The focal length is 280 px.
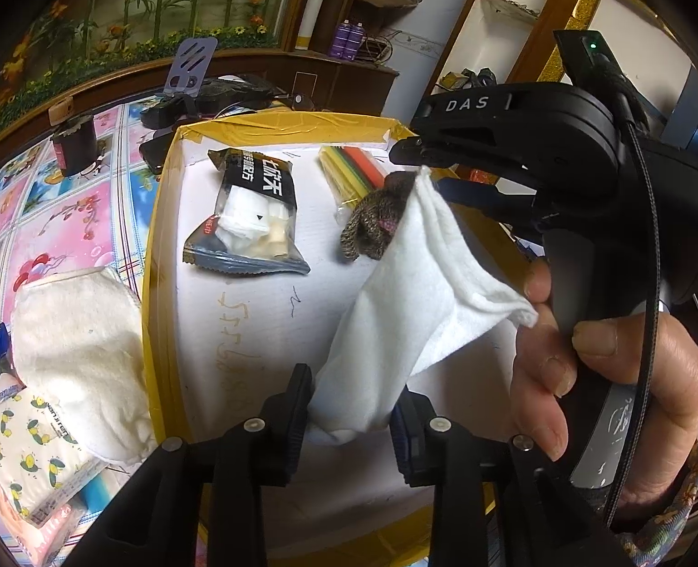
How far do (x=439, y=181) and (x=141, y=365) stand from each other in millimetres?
224

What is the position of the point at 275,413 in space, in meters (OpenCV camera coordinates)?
(-0.024, 0.042, 0.082)

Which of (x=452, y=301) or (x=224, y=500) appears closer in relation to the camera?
(x=224, y=500)

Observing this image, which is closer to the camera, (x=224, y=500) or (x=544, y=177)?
(x=224, y=500)

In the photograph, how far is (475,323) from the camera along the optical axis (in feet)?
0.268

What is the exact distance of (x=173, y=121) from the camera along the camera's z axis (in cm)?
27.0

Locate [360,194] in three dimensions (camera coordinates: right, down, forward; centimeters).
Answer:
(0.9, -7.0, 21.2)

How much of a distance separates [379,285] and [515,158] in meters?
0.070

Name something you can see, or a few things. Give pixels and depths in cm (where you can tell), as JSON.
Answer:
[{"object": "black snack packet", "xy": [249, 219], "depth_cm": 14.0}, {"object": "white cloth", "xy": [412, 302], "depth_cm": 7.9}, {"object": "shallow white box", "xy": [158, 264], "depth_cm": 12.1}, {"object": "patterned tissue pack", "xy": [27, 451]}, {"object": "cream towel", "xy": [77, 351]}, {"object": "patterned table", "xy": [54, 210]}]

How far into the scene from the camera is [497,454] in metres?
0.062

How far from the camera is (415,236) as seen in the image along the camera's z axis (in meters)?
0.078

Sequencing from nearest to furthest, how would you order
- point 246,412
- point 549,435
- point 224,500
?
point 224,500 < point 549,435 < point 246,412

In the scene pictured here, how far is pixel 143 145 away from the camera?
21.8 cm

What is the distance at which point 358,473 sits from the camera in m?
0.114

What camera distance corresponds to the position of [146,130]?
254 millimetres

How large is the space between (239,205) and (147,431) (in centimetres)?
12.2

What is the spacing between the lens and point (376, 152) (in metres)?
0.290

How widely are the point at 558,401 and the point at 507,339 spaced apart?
119 mm
